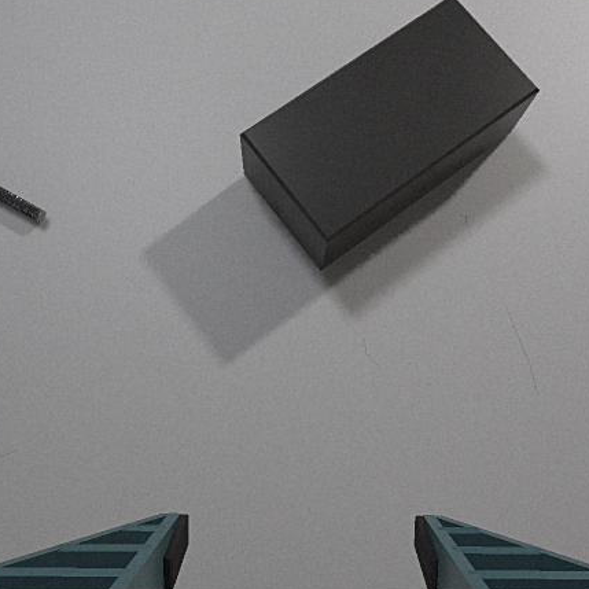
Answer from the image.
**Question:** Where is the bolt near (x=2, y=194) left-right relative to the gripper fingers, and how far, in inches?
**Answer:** left by 4.4 inches

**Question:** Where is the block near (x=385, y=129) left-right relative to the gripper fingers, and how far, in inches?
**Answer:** right by 1.1 inches

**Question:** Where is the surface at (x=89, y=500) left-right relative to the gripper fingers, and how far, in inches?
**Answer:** left by 2.9 inches

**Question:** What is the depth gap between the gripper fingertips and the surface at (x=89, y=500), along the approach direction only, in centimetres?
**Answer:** 10.7 centimetres

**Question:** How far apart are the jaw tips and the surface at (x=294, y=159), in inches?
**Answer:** 5.5 inches

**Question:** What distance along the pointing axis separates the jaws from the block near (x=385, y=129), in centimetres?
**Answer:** 12.5 centimetres

